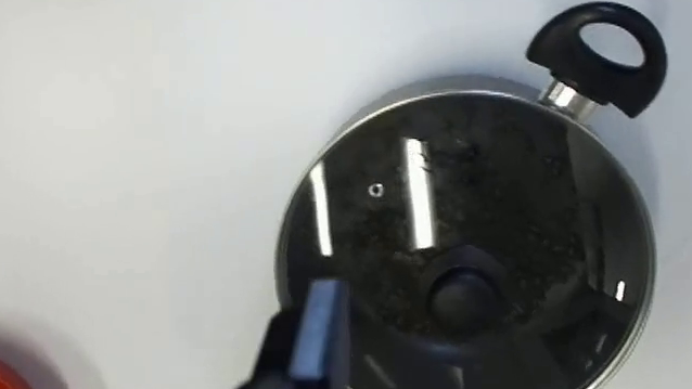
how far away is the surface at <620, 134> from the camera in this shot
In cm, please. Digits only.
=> 59.1
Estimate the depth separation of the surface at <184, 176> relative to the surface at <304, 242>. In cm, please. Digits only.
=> 12.0
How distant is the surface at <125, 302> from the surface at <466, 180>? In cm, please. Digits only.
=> 34.5
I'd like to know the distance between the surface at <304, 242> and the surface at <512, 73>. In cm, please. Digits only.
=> 20.4
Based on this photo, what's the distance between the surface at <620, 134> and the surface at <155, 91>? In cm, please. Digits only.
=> 35.8
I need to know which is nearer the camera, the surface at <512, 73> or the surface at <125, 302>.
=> surface at <512, 73>
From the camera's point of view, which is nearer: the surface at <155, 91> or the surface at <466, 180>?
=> surface at <466, 180>
